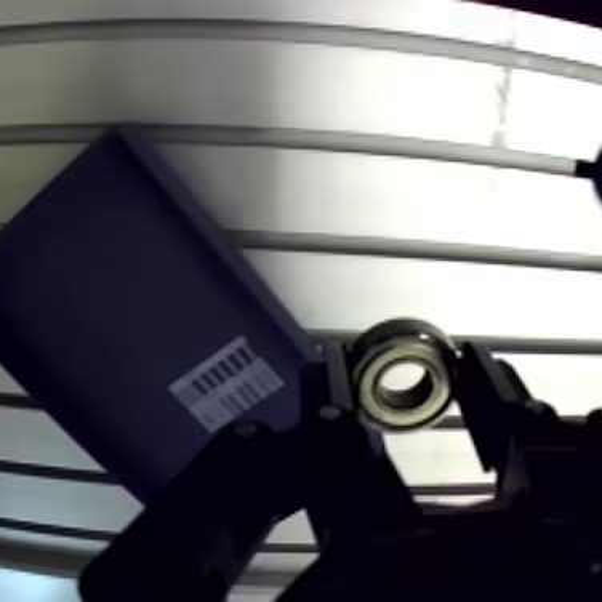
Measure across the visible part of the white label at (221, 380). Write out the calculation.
Real span ≈ 3.5 cm
Opposite edges: (207, 359), (244, 412)
Span in pixels = √((244 − 207)² + (412 − 359)²) = 65 px
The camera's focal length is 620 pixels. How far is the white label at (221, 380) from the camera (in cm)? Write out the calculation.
Distance from the camera = focal length × real span / span in pixels = 620 × 3.5 / 65 = 33.4 cm
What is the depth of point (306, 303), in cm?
31.0
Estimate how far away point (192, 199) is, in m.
0.275
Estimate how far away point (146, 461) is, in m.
0.334
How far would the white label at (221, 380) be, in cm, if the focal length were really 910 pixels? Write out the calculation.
Distance from the camera = focal length × real span / span in pixels = 910 × 3.5 / 65 = 49.0 cm
